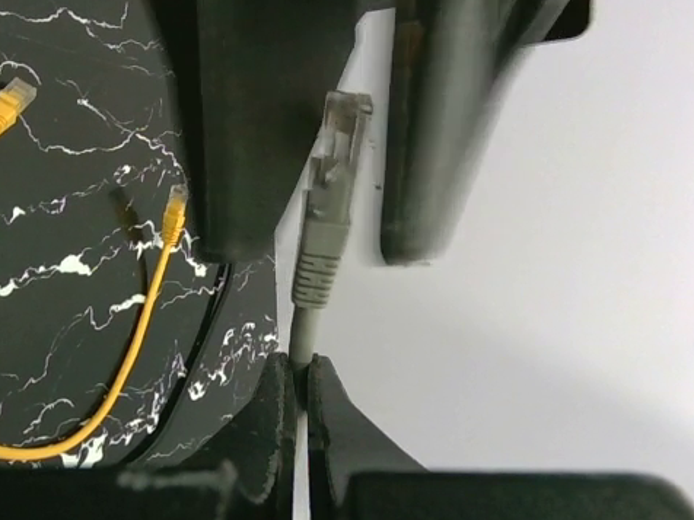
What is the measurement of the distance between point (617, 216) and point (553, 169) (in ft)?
0.249

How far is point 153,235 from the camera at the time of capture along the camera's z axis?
421 millimetres

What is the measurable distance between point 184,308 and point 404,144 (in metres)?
0.425

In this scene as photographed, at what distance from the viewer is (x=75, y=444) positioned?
0.329 m

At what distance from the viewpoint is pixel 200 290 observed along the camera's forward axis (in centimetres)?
49.5

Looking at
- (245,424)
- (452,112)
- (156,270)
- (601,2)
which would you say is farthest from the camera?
(601,2)

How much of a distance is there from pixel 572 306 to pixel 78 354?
47.3cm

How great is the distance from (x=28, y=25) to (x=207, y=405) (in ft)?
1.106

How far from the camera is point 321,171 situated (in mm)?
106

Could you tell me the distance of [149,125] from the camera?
416 mm

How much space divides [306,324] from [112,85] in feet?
1.039

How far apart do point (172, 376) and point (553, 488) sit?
1.478 ft

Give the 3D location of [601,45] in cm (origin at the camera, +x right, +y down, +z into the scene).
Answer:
(23.7, -19.9, 55.9)

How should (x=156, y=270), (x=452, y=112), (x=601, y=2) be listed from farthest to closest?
(x=601, y=2)
(x=156, y=270)
(x=452, y=112)

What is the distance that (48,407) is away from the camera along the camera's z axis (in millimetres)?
316

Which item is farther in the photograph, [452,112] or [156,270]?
[156,270]

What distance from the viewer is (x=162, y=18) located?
8.2 cm

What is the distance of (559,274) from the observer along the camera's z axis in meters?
0.596

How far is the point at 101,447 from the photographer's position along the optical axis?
1.188 ft

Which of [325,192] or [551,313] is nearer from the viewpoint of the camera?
[325,192]

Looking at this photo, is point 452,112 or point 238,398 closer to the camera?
point 452,112

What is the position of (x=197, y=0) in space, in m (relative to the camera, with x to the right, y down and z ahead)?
(-0.021, -0.036, 0.080)

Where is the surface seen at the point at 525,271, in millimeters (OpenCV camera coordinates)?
(184, 13, 605)
